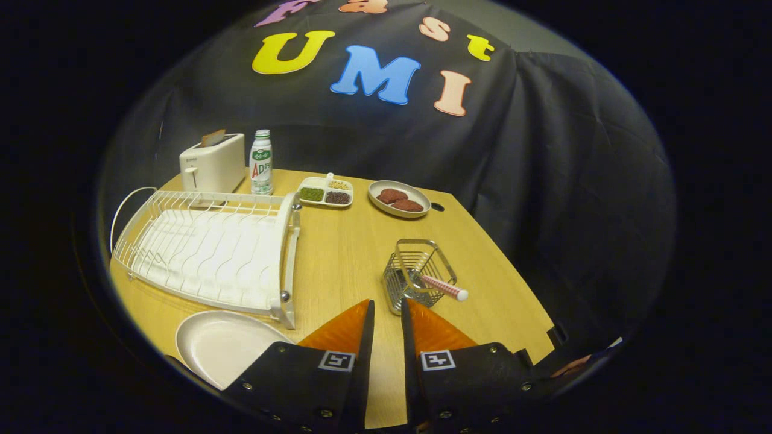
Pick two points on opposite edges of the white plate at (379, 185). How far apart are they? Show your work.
Real span ~ 19.9 cm
Opposite edges: (369, 190), (429, 208)
Apparent span = sqrt((429 - 369)**2 + (208 - 190)**2) = 63 px
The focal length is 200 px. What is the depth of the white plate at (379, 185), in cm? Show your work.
Distance = focal length * real span / apparent span = 200 * 19.9 / 63 = 63.2 cm
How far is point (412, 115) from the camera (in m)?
0.739
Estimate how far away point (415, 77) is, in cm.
62.6
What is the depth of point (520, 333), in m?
0.264
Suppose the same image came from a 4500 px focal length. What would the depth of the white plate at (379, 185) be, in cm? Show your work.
Distance = focal length * real span / apparent span = 4500 * 19.9 / 63 = 1421.4 cm
